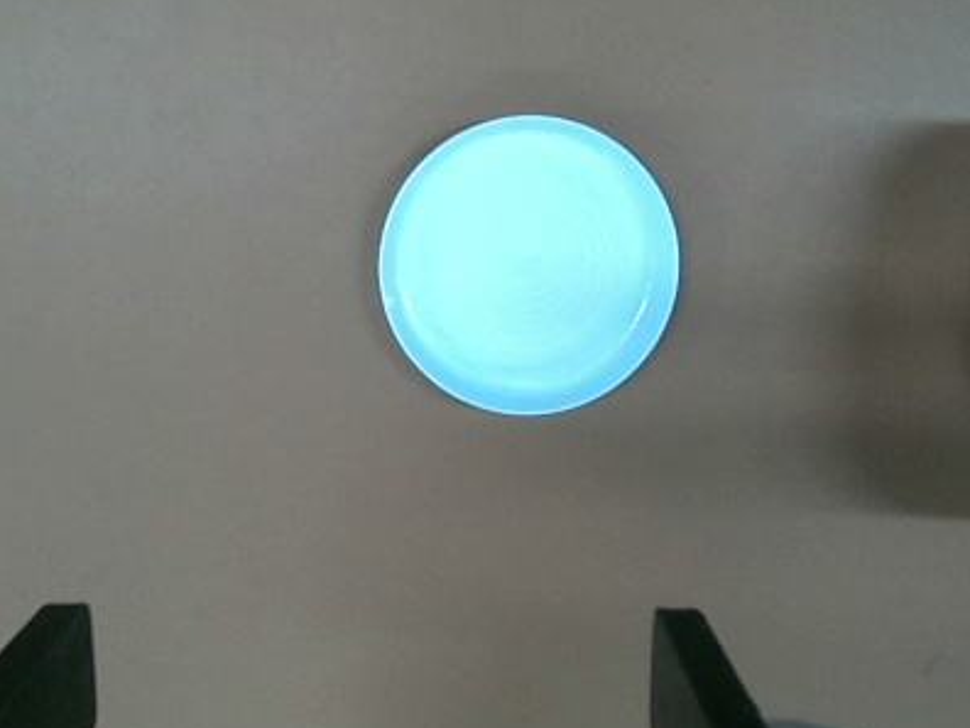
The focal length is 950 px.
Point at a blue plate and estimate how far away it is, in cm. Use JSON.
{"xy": [530, 241], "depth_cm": 59.9}
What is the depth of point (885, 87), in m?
0.594
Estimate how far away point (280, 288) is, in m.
0.607
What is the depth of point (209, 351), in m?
0.611
